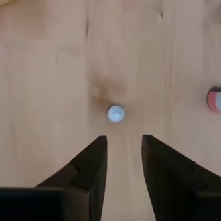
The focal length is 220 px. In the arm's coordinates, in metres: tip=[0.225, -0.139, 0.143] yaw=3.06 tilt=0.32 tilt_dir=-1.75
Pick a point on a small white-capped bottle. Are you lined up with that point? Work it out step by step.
Small white-capped bottle: at (115, 113)
Spot straight below the gripper: (103, 119)
Offset right in the picture ≈ 0.012 m
Offset up in the picture ≈ 0.009 m
Picture right, in the arm's axes = (cos(yaw), sin(yaw)) = (cos(3.06), sin(3.06)) = (-0.997, 0.082)
Picture up, in the arm's axes = (-sin(yaw), cos(yaw)) = (-0.082, -0.997)
Move = offset right × picture right + offset up × picture up = 0.012 × (-0.997, 0.082) + 0.009 × (-0.082, -0.997) = (-0.013, -0.008) m
Target = tip + move = (0.225, -0.139) + (-0.013, -0.008) = (0.212, -0.147) m
Distance to move = √((-0.013)² + (-0.008)²) = 0.015 m
Lined up (within 0.02 m)? 0.015 < 0.02, so yes
